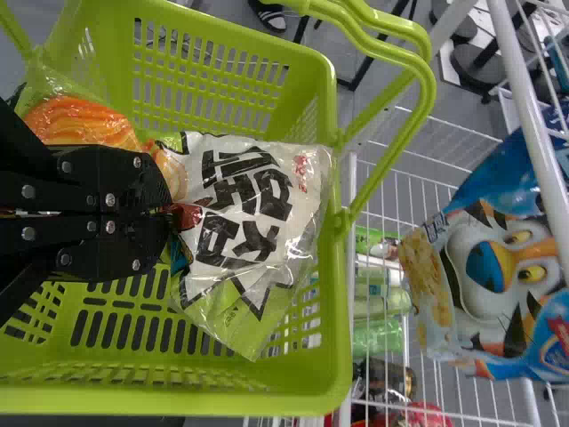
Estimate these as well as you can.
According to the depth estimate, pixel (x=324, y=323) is 25.0 centimetres from the camera.
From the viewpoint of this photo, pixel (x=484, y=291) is 35.4 centimetres away.
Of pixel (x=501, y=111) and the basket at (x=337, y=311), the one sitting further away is pixel (x=501, y=111).
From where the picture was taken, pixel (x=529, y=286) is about 32.3 centimetres away.
